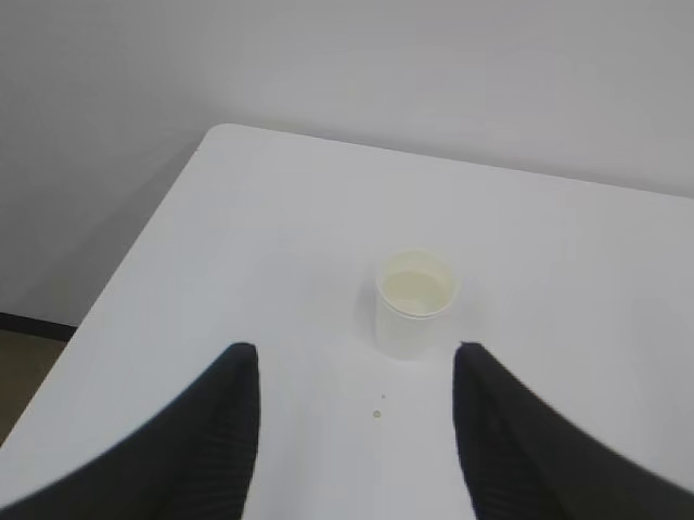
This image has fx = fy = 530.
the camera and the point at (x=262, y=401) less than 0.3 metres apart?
no
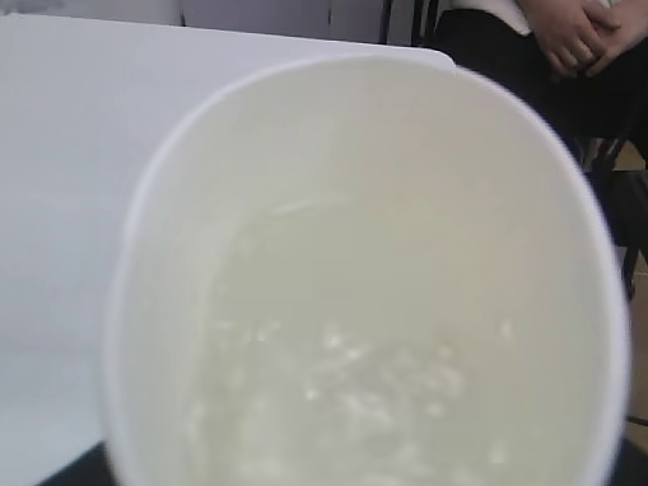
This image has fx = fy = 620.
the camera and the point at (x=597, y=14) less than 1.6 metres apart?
yes
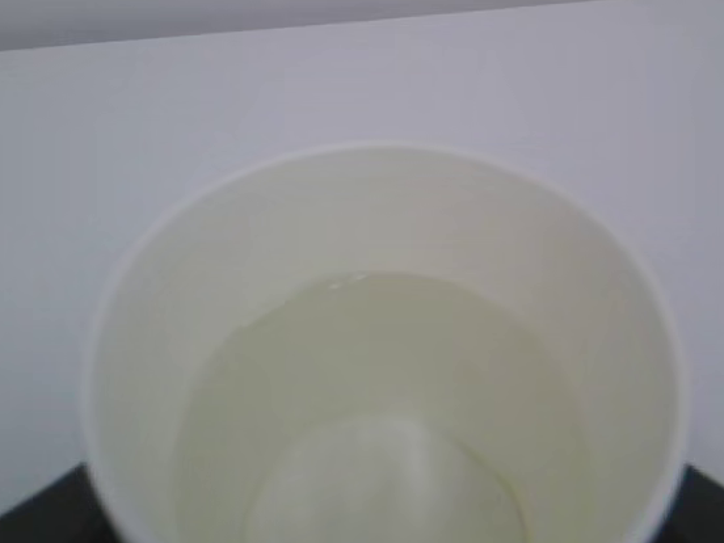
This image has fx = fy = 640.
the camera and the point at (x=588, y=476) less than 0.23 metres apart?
yes
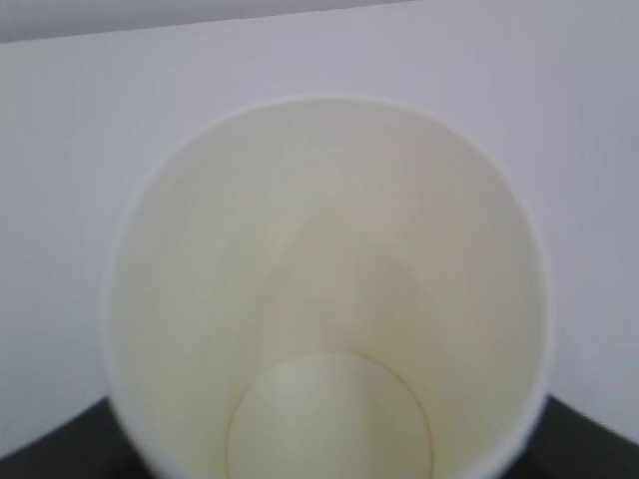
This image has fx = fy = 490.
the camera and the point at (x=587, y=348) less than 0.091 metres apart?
no
